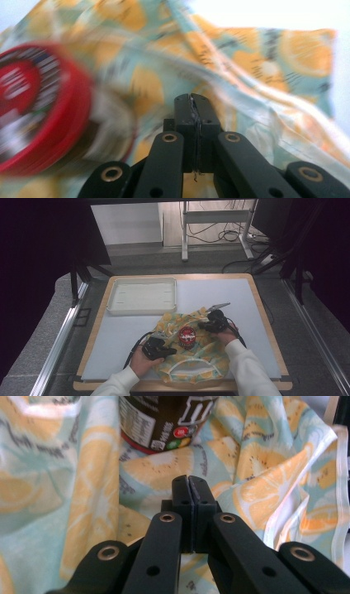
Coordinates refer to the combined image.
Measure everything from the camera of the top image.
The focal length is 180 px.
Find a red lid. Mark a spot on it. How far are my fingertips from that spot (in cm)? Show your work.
Where the fingertips would meet: at (188, 109), depth ~ 11.2 cm
Red lid: at (37, 107), depth ~ 7.1 cm
Ahead = object depth - fingertip depth = 7.1 - 11.2 = -4.1 cm
Right of the fingertips ~ -6.4 cm
Down from the fingertips ~ -0.3 cm
Total distance = sqrt(ahead**2 + right**2 + down**2) = sqrt((-4.1)**2 + (-6.4)**2 + (-0.3)**2) = 7.6 cm
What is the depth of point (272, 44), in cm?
12.6
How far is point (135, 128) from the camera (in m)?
0.136
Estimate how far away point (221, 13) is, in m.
0.172
